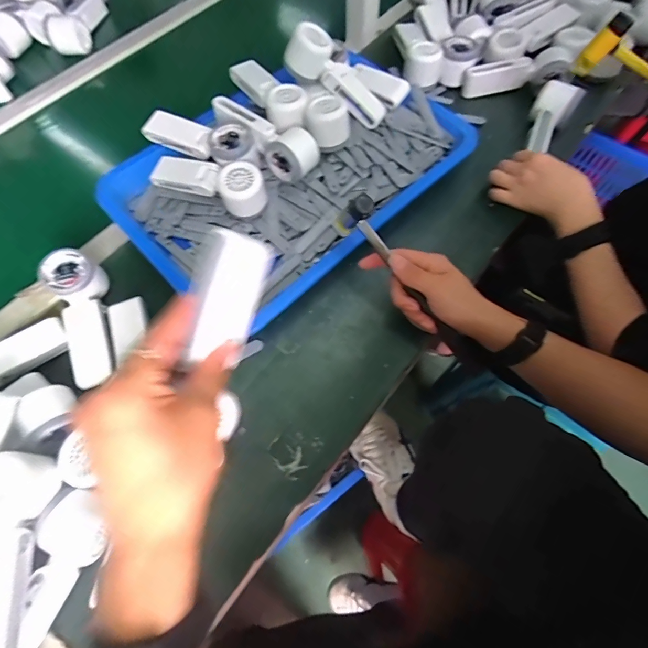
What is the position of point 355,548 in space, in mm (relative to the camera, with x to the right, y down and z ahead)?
(89, 636, 1079)

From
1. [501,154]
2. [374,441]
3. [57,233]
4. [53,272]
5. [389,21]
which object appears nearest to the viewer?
[53,272]

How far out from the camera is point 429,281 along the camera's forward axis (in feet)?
1.338

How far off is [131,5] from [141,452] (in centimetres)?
139.2

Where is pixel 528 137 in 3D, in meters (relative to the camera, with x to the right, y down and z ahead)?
(0.313, -0.287, 0.583)

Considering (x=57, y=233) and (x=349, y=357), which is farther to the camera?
(x=57, y=233)

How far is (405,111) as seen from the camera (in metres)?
0.582

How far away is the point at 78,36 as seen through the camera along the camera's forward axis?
0.702 m

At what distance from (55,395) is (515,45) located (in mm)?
811

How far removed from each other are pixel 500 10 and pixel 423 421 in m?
0.978

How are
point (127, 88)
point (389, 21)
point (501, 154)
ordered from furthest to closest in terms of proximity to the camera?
point (127, 88) > point (389, 21) > point (501, 154)

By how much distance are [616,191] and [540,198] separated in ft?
2.986

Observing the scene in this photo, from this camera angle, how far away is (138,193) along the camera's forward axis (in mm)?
545

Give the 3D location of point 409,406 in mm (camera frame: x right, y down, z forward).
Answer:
(263, 255, 1175)

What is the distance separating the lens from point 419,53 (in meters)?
0.604

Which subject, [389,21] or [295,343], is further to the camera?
[389,21]

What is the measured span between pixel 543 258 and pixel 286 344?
0.343 m

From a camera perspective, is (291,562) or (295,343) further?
(291,562)

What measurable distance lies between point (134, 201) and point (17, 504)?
0.395m

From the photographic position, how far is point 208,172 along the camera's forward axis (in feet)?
1.649

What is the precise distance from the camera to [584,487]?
36.9 centimetres

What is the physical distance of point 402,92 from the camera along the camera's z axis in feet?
1.917

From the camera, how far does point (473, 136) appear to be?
1.892 feet
